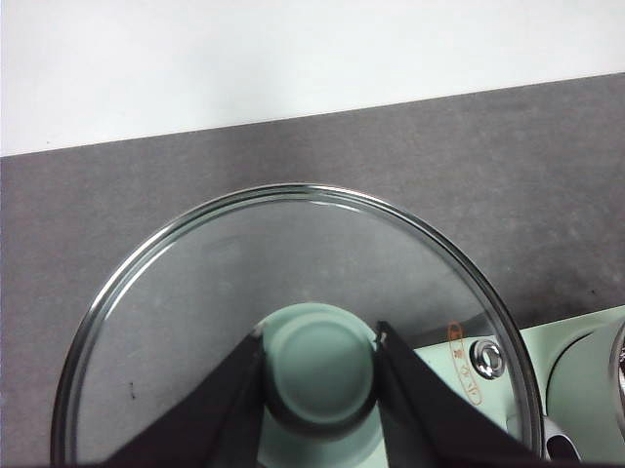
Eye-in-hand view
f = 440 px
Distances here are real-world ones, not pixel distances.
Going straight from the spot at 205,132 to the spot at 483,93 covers 361mm.
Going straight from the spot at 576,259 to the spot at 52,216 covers 552mm.
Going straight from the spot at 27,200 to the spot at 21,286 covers 98mm.
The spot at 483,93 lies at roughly 585mm from the camera.
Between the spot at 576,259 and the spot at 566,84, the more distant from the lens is the spot at 566,84.
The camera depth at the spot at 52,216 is 459mm.
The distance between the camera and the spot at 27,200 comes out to 466mm.
